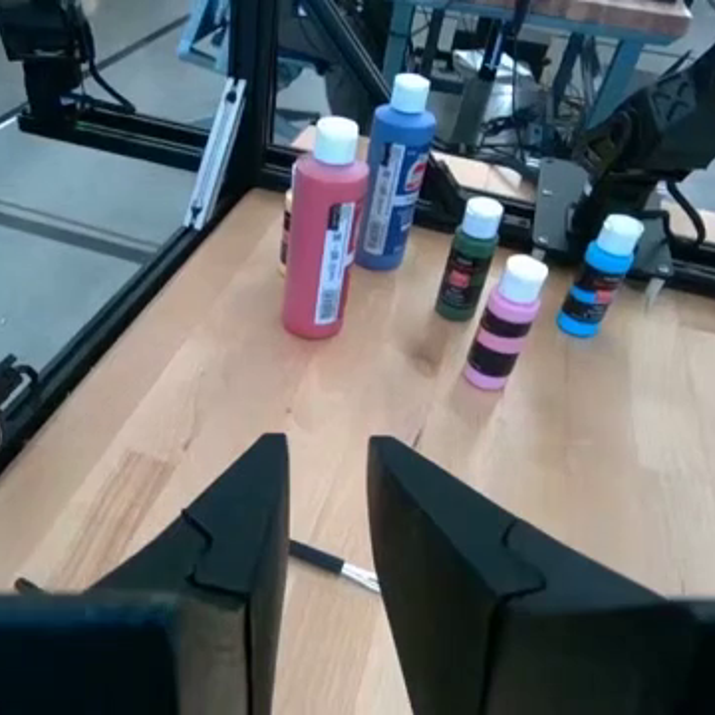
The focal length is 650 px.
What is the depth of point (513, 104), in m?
2.77
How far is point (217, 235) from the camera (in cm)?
61.5
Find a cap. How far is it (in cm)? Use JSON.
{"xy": [336, 130], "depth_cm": 41.6}
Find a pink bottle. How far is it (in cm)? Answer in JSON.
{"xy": [330, 175], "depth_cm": 42.1}
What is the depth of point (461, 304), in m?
0.53
